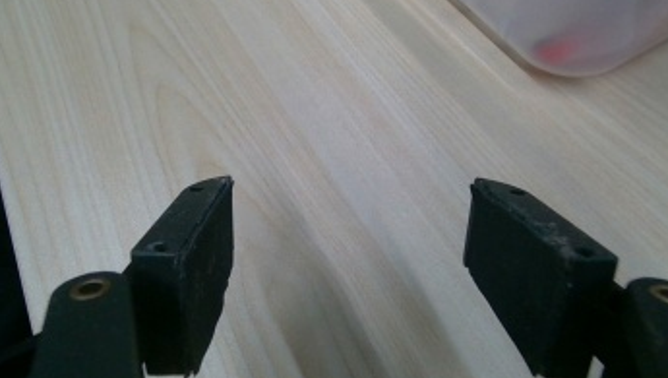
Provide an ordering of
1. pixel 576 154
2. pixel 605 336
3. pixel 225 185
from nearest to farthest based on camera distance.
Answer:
pixel 605 336 < pixel 225 185 < pixel 576 154

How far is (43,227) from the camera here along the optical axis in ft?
0.461

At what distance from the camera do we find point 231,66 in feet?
0.557

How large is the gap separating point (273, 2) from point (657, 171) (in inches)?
6.34

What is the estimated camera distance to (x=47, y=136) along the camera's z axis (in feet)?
0.516

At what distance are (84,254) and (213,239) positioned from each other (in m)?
0.082

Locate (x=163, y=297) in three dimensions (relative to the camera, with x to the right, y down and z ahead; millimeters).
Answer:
(-27, 17, 65)

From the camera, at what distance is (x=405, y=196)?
0.469 feet

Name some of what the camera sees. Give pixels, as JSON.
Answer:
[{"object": "clear bin", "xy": [568, 16]}]

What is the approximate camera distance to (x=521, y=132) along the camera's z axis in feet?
0.505

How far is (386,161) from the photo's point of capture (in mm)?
149

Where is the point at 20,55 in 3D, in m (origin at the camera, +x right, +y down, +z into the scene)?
(-0.141, -0.060, 0.177)

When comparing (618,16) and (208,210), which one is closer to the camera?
(208,210)

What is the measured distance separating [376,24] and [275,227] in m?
0.100

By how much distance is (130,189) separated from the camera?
5.76 inches

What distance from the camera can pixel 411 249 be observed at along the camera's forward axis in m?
0.135

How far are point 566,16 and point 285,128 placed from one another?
98 mm
